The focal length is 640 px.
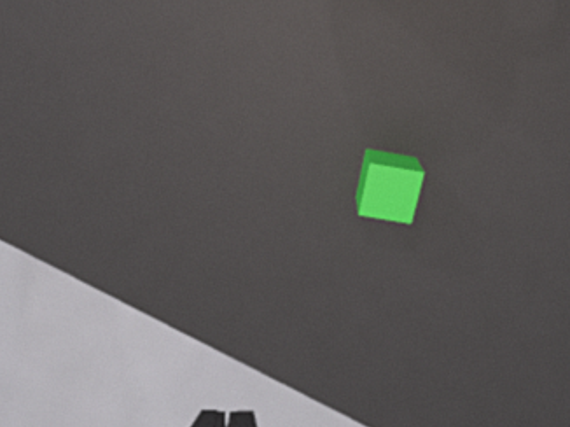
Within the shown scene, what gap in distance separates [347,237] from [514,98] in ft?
0.393

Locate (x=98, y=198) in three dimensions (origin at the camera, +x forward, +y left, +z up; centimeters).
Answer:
(37.4, 10.7, 0.8)

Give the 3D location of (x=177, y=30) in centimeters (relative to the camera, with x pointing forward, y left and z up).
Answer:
(33.8, 5.5, 9.4)

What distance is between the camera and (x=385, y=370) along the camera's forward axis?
1.332ft

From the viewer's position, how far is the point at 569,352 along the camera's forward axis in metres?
0.395

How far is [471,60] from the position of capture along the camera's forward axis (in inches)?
13.20

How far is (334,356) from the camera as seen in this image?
0.404 m

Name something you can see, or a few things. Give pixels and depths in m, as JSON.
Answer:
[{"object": "cube", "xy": [389, 186], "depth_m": 0.332}]

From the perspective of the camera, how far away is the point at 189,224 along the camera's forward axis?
14.82 inches

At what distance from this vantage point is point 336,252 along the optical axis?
1.241 feet

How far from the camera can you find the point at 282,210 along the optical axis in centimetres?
37.0

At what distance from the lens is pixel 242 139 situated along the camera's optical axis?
0.357 metres
